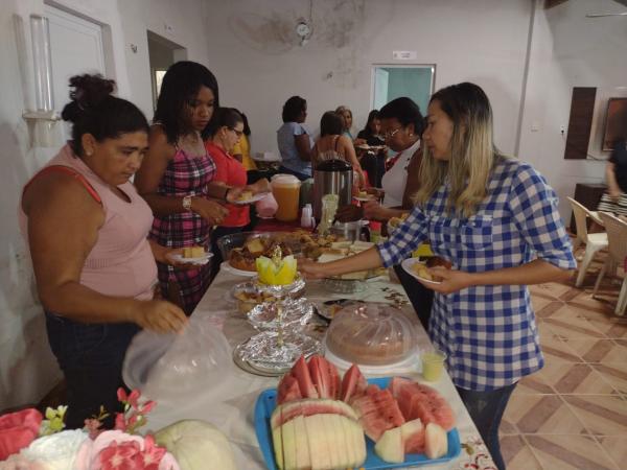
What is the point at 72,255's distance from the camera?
1075mm

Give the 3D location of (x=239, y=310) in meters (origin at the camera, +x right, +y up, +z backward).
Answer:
(-0.25, -0.25, -1.50)

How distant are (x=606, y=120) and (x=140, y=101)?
19.6 ft

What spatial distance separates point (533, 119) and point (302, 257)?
559 cm

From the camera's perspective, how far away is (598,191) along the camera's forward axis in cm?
598

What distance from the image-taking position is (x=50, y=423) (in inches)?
20.3

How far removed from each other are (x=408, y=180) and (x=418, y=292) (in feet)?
1.87

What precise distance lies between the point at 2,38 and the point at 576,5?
6.48 m

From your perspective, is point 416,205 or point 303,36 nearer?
point 416,205

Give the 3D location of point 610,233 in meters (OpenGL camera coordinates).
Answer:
(2.45, 0.01, -3.69)

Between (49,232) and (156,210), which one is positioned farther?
(156,210)

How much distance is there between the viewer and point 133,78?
3.75 m

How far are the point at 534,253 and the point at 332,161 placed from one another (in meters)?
1.55

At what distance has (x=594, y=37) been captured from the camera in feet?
19.4

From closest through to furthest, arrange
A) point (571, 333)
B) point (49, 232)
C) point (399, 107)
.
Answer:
1. point (49, 232)
2. point (399, 107)
3. point (571, 333)

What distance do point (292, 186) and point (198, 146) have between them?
76 centimetres

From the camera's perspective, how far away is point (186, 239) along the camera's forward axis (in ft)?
6.94

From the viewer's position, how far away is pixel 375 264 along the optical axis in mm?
1612

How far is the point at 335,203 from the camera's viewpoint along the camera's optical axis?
2.42m

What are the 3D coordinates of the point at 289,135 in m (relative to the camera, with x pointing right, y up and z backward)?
(-0.22, 0.95, -4.28)

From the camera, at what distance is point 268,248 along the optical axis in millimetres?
1772

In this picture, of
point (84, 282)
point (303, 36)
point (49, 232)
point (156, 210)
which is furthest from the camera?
point (303, 36)

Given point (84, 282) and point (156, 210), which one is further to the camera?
point (156, 210)
